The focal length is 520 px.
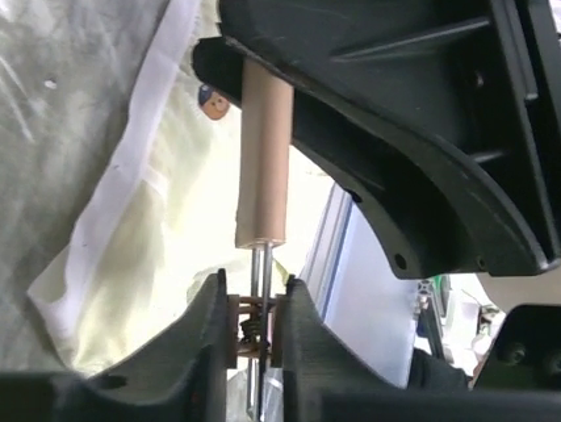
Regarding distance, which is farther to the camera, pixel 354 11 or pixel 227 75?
pixel 227 75

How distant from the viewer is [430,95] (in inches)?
6.20

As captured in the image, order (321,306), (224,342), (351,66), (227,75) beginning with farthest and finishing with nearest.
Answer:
(321,306)
(227,75)
(351,66)
(224,342)

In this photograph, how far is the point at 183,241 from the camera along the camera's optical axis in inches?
10.07

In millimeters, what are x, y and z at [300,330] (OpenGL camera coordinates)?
(4, -23, -100)

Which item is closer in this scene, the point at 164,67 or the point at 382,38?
the point at 382,38

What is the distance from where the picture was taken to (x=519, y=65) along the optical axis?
0.152 metres

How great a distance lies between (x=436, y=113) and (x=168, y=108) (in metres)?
0.129

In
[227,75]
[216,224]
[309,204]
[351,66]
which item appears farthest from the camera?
[309,204]

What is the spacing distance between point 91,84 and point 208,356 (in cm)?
15.5

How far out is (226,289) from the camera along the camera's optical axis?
12.8cm

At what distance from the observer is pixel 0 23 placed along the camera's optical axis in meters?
0.169

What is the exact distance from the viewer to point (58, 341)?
0.187m

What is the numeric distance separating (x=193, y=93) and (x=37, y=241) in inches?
4.40

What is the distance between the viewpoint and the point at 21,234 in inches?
7.12

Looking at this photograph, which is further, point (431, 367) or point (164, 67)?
point (431, 367)

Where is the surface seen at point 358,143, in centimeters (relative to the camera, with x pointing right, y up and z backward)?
(2.9, 2.5, -19.1)

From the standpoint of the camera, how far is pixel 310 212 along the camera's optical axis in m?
0.410

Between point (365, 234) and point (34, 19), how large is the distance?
1.430 ft

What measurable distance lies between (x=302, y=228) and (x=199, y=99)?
0.162m

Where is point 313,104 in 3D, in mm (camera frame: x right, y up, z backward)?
(12, 38, -187)

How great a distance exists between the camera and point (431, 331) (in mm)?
1060
